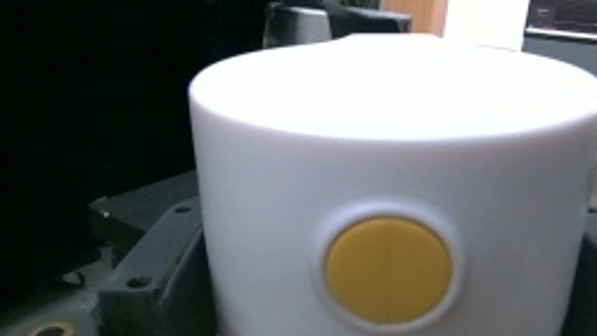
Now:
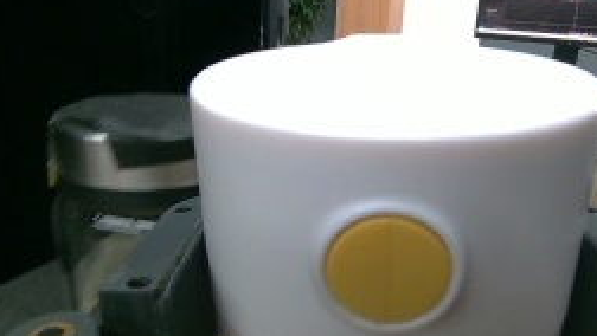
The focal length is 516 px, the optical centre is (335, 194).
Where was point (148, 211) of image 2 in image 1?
hidden
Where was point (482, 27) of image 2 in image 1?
[531, 26]
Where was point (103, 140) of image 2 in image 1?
[325, 15]
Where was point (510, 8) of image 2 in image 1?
[561, 8]
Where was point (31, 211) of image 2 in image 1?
[91, 184]
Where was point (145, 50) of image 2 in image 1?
[204, 36]
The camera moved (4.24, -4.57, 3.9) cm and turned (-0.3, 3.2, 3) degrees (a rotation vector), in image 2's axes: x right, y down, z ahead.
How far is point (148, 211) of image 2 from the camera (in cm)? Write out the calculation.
In image 1: hidden, so can't triangulate
Depth by eye ≈ 13.7 cm
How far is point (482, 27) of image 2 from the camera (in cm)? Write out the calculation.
In image 1: (531, 26)
Lens distortion: small
Corrected for the turn = (531, 26) rotated by (0.3, -3.2, -3) degrees = (490, 17)
Disparity in y = 17 − 27 = -10 px
Pixels from centre = 17 − 194 = -177 px
Depth = (focal length × move down − pixels from centre × move ahead) / disparity = (516 × (-4.57) − (-177) × 3.9) / (-10) = (-2358.12 − (-690.3)) / (-10) = -1667.82 / (-10) = 166.8 cm
